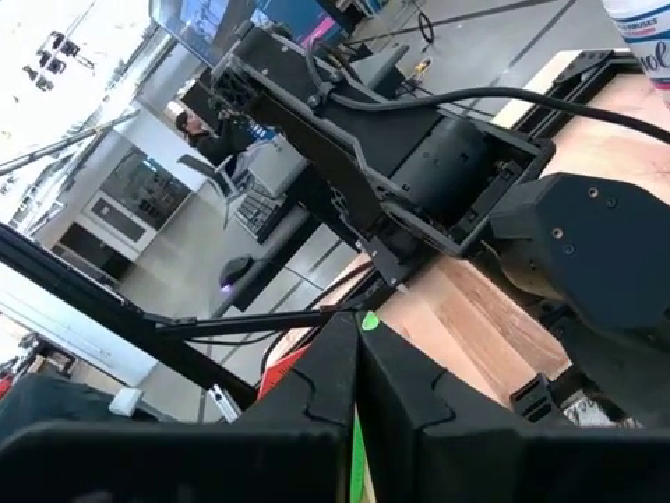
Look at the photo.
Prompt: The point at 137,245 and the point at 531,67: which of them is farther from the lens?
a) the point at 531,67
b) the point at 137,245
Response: b

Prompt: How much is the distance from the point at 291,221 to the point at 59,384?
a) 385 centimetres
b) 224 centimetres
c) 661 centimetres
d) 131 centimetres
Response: d

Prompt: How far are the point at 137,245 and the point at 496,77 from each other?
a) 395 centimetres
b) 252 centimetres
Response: a

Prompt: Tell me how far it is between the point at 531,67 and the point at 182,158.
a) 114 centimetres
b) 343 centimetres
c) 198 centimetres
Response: b

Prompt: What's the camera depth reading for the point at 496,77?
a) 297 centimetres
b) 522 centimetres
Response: a

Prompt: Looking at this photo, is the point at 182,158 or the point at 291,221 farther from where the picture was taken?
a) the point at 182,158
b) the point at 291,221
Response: a

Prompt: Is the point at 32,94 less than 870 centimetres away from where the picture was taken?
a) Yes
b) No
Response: a

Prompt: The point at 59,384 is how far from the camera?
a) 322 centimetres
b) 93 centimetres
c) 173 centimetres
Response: c

